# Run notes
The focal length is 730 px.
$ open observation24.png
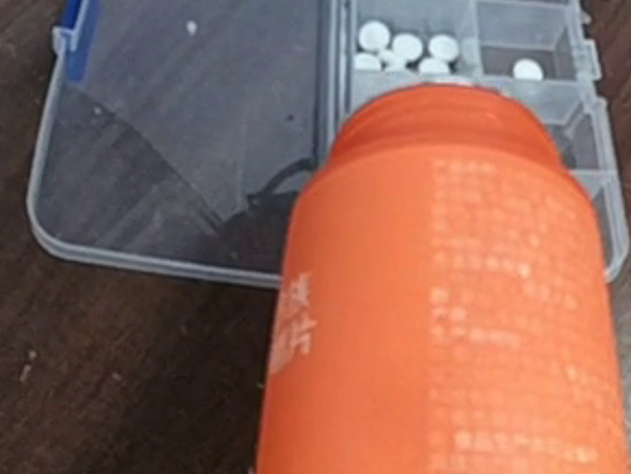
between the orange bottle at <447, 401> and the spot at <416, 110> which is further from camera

the spot at <416, 110>

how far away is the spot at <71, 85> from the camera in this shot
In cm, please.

18.6 cm

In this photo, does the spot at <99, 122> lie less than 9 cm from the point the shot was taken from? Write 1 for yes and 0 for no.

0

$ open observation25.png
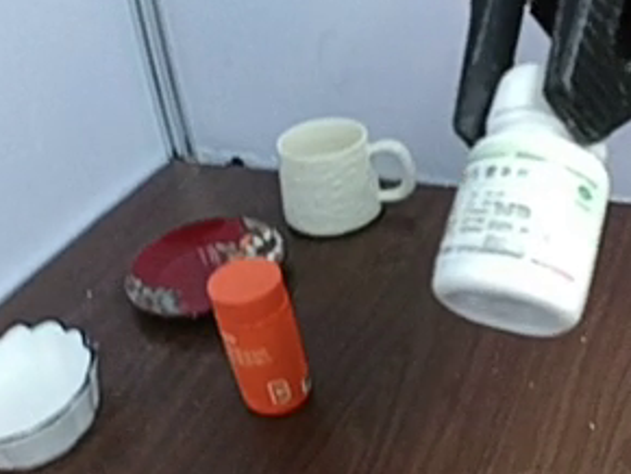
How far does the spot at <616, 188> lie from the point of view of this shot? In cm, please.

73.1 cm

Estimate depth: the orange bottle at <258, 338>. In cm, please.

48.9 cm

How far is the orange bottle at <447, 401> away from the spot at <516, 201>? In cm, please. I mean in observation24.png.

3.1 cm

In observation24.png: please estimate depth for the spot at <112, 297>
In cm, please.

16.7 cm

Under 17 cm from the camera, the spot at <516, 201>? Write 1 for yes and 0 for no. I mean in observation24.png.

1

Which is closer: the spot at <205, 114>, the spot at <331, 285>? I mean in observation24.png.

the spot at <331, 285>

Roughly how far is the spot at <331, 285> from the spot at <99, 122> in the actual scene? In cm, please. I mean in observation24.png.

11.0 cm

